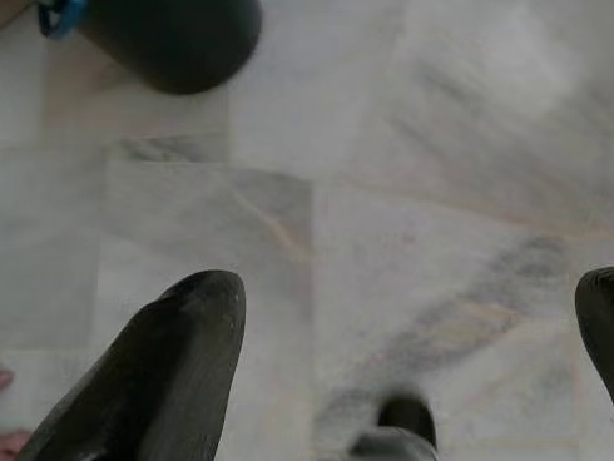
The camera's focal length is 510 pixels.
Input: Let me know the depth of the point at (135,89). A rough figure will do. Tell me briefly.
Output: About 0.85 m.
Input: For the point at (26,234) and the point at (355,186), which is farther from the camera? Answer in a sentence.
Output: The point at (26,234) is the more distant one.
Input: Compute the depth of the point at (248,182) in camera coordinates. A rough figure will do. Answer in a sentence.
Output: The camera is 0.74 m from the point at (248,182).
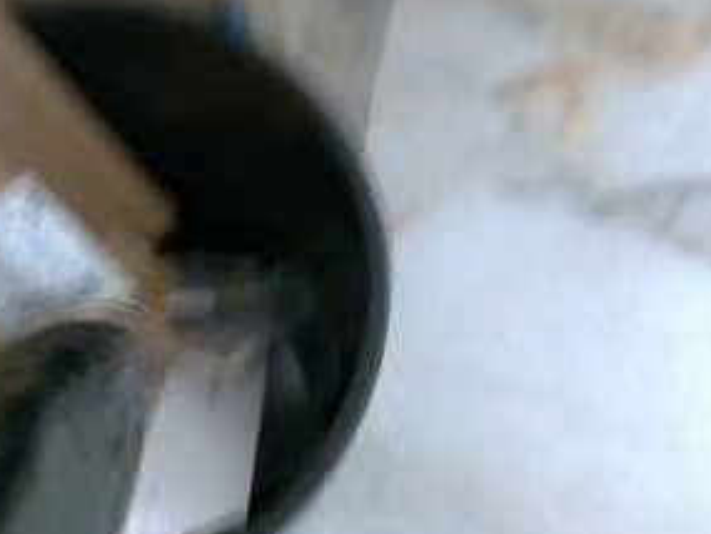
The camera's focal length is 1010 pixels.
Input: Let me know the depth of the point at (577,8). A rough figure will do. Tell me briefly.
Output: About 0.78 m.
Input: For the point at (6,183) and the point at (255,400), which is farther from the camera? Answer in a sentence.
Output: The point at (255,400) is the more distant one.
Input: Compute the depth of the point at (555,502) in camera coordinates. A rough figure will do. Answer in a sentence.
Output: The camera is 0.66 m from the point at (555,502).
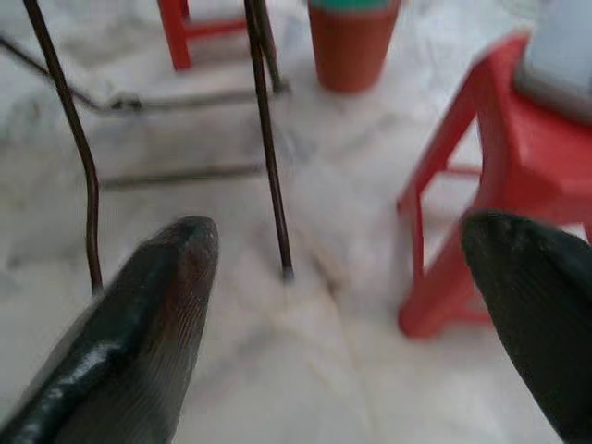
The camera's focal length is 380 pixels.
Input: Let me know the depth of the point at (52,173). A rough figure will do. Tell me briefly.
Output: About 0.89 m.
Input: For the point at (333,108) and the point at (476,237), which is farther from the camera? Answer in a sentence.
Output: The point at (333,108) is the more distant one.
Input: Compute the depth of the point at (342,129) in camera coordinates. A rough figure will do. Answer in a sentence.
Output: The camera is 0.91 m from the point at (342,129).
